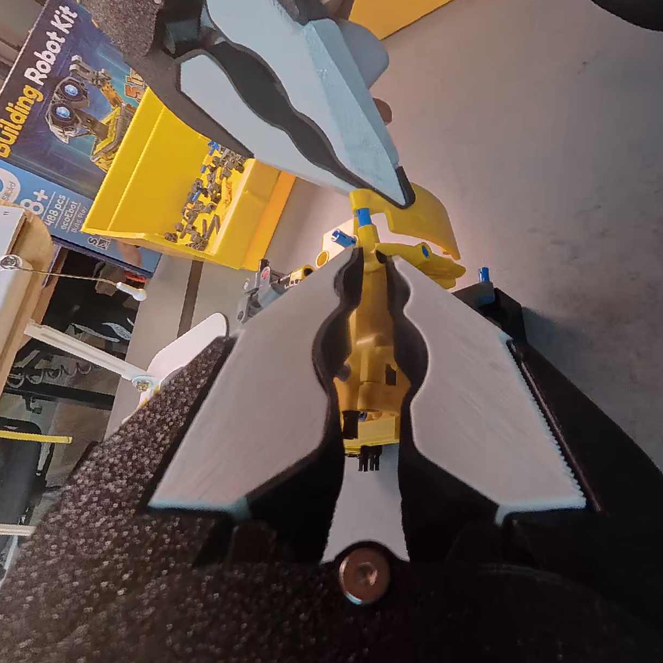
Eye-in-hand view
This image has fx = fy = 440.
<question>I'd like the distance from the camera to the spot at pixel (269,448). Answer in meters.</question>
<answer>0.075 m</answer>
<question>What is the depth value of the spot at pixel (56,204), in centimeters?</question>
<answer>56.0 cm</answer>
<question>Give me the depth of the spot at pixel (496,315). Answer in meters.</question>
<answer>0.193 m</answer>
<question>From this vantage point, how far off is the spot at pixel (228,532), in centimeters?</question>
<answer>6.6 cm</answer>
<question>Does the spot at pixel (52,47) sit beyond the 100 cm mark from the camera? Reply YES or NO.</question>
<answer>NO</answer>
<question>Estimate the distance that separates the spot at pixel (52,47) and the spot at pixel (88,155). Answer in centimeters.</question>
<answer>12.3 cm</answer>
